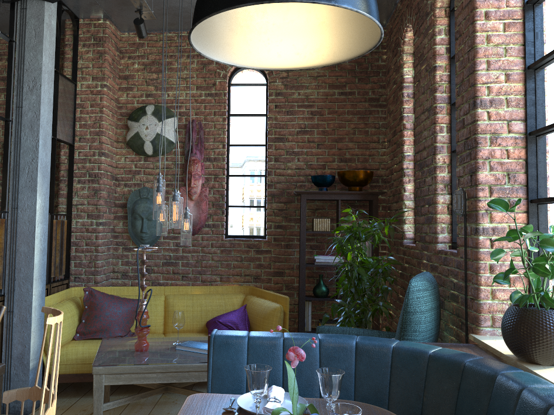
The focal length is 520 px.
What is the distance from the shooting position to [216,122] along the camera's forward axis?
5113mm

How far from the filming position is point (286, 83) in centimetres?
512

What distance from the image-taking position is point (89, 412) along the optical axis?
363 centimetres

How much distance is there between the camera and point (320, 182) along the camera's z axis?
4713 millimetres

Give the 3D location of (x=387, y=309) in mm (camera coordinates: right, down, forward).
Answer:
(748, 697, 3620)

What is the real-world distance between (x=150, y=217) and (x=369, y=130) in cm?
230

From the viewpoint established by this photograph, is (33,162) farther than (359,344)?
Yes

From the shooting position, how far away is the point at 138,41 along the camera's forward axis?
16.9 ft

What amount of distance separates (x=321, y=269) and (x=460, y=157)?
2.33 metres

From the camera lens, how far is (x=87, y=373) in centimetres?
391

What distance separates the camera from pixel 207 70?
5123 millimetres

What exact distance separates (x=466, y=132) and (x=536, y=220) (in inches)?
22.4

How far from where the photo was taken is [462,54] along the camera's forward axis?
293 cm

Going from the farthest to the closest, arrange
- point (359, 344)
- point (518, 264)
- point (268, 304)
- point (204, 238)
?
point (204, 238)
point (268, 304)
point (518, 264)
point (359, 344)

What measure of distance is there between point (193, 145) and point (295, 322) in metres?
1.98

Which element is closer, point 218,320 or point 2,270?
point 2,270

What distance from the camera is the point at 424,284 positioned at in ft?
9.27

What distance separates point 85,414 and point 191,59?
3374 millimetres

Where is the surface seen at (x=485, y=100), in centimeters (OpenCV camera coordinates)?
(107, -55, 274)

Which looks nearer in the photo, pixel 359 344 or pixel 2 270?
pixel 359 344

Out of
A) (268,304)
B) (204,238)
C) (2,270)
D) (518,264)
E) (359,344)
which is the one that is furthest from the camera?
(204,238)

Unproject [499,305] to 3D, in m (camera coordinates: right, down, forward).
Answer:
(1.11, 0.49, 2.71)

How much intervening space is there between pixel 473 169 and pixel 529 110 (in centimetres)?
40
